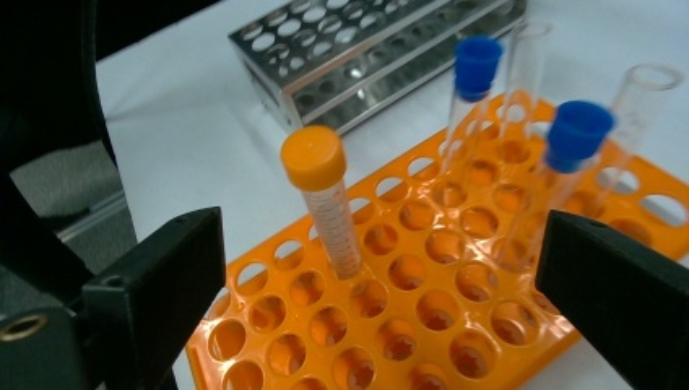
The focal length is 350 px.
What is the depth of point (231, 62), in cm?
40.3
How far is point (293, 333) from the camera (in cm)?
16.5
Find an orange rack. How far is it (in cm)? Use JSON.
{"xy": [439, 322], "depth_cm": 16.1}
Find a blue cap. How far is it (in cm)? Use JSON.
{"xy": [582, 124], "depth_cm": 10.4}
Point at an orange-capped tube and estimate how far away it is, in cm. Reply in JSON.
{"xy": [312, 153], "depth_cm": 11.2}
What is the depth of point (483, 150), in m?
0.201
